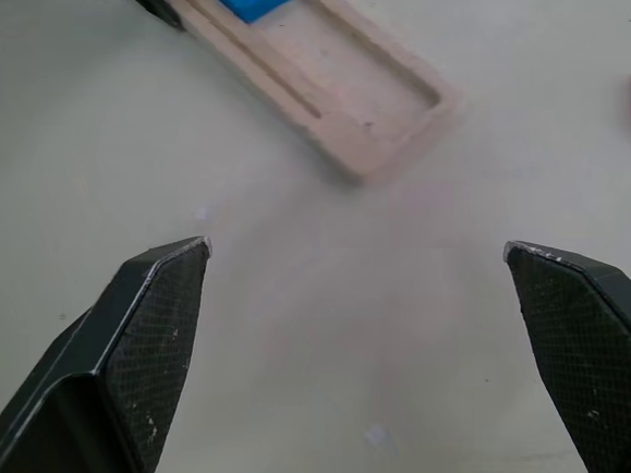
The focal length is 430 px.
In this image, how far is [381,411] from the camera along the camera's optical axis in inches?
4.74

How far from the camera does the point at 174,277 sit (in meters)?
0.079

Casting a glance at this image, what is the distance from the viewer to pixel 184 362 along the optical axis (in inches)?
3.28

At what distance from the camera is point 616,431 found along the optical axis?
0.210ft

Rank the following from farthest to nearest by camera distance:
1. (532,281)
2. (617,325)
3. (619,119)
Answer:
(619,119)
(532,281)
(617,325)

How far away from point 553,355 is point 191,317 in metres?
0.071

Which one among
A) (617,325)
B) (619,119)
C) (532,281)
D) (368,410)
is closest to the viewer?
(617,325)

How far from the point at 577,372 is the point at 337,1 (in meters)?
0.190

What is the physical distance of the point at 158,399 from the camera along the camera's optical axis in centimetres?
7.1

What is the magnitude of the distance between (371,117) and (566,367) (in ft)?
0.403

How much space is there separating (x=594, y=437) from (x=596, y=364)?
0.039 feet

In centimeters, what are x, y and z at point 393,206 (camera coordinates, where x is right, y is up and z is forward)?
(2.9, 1.1, 15.7)

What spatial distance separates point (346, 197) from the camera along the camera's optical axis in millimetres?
161

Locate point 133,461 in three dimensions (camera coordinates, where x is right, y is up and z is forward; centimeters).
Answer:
(-2.7, -3.3, 6.3)

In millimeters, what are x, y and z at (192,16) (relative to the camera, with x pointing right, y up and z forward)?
(-58, 104, 200)

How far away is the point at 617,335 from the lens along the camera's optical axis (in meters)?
0.063

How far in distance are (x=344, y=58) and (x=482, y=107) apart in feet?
0.204

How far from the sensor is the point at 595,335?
0.225ft

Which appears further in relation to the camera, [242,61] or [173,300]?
[242,61]

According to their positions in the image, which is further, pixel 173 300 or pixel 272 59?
pixel 272 59

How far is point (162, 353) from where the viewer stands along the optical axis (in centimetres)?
7.3
